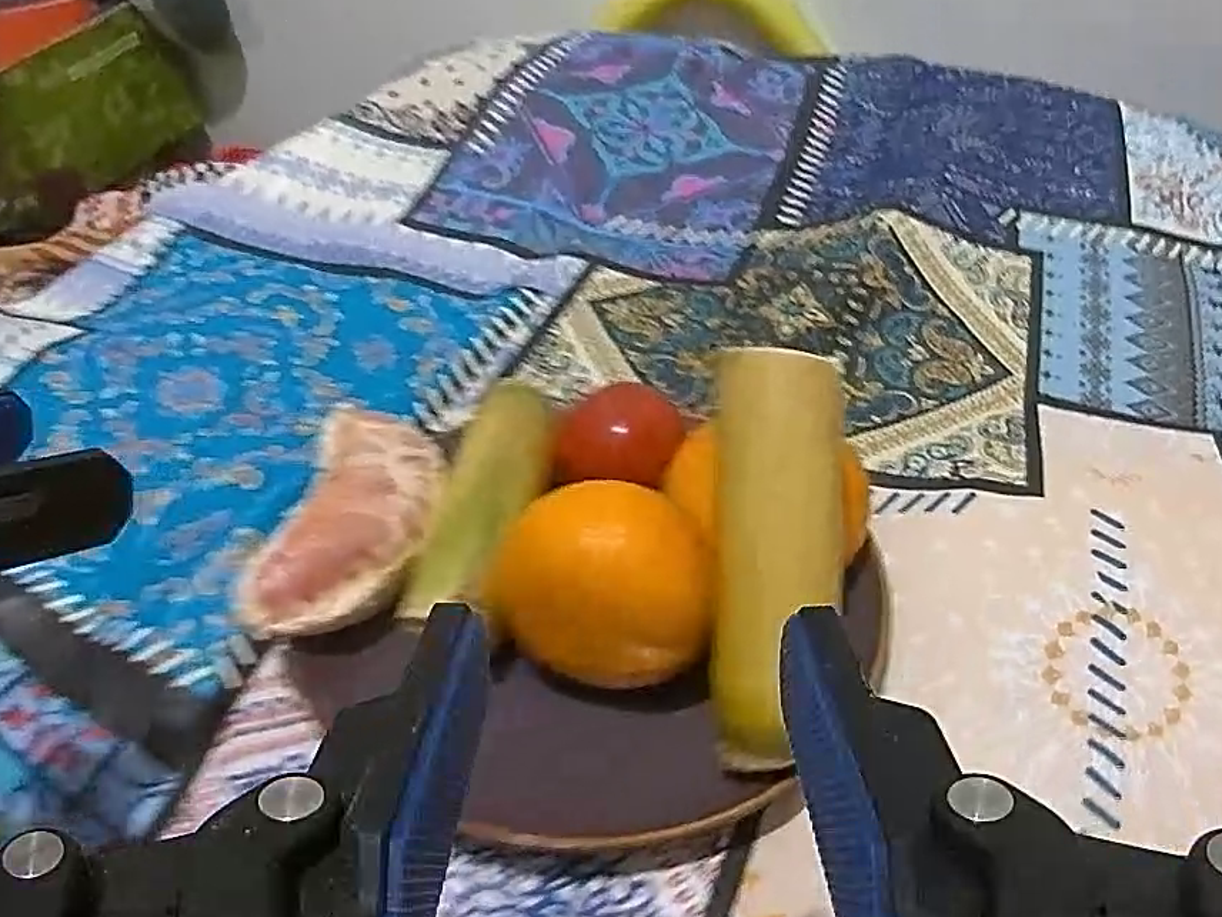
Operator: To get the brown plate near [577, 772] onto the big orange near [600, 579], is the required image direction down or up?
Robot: up
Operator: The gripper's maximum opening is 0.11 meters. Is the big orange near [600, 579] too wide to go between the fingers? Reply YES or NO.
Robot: NO
